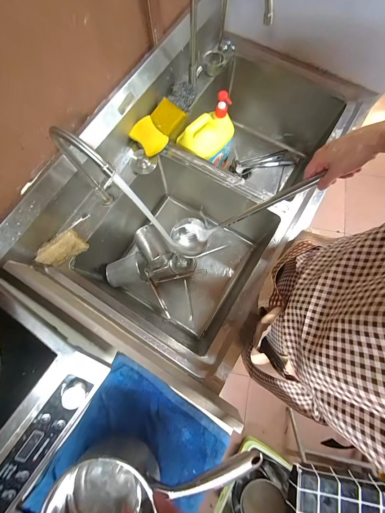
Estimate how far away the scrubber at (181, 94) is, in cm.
70.0
